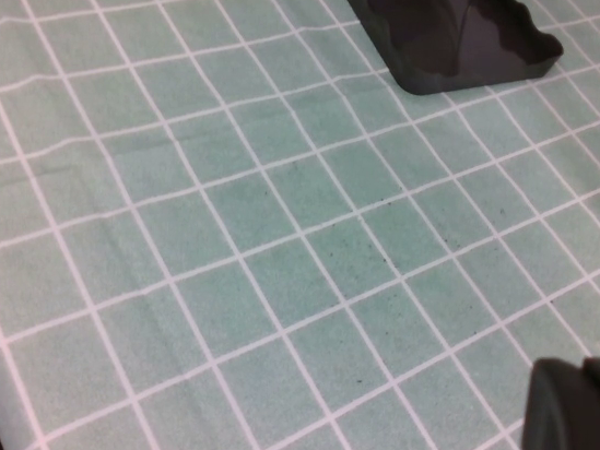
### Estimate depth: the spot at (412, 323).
Around 36.5 cm.

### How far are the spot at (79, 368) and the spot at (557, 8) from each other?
Around 48.9 cm.

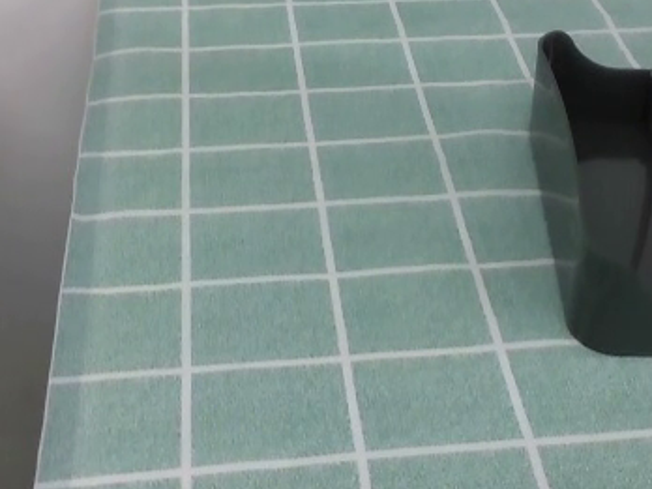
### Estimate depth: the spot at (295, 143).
Around 47.6 cm.

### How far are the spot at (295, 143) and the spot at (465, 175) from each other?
Around 7.4 cm.

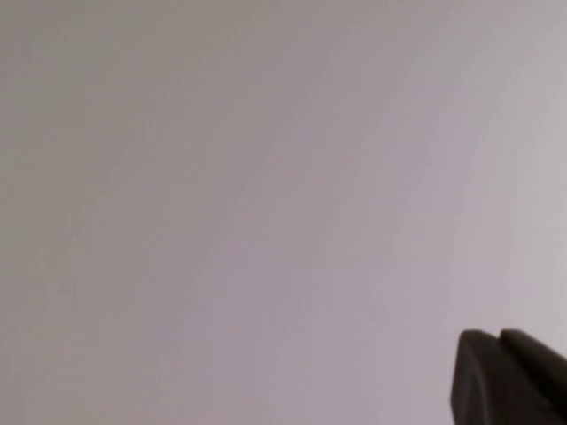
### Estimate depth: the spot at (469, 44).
Around 48.5 cm.

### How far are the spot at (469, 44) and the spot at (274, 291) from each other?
Around 28.4 cm.

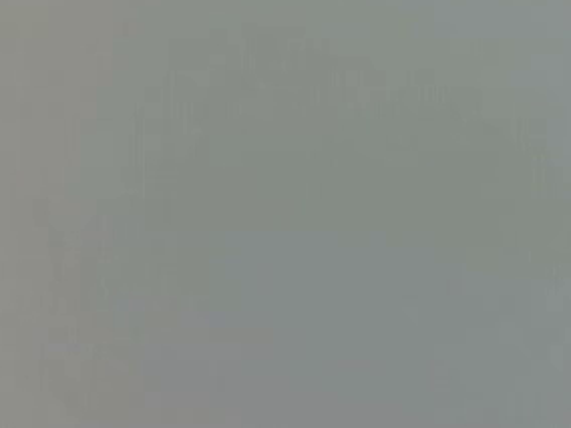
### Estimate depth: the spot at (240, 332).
Around 26.8 cm.

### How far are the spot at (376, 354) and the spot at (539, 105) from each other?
Around 6.5 cm.

